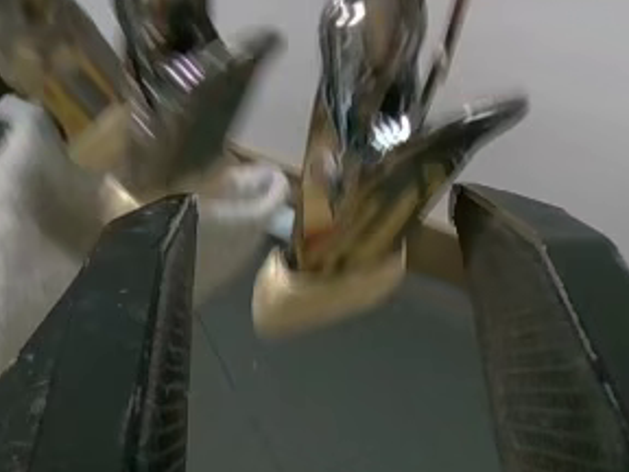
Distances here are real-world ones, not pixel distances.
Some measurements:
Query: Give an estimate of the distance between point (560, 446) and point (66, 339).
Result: Just about 43 mm.
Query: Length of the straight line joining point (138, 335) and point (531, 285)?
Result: approx 37 mm
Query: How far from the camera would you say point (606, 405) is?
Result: 69 mm.
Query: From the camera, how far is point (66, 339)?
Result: That's 73 mm.
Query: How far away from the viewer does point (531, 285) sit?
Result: About 83 mm from the camera.
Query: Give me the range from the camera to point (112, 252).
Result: Roughly 83 mm.
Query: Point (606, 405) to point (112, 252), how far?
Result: Looks like 46 mm.
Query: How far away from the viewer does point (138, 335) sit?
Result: It's 73 mm away.
